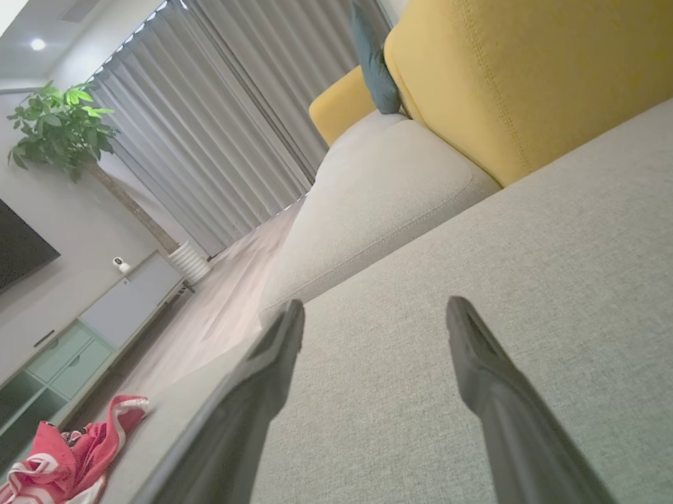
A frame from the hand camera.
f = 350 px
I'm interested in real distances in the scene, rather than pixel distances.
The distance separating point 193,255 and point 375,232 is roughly three hundred twenty-nine centimetres.
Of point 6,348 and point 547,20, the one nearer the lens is point 547,20.
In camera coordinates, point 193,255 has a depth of three hundred sixty-two centimetres.
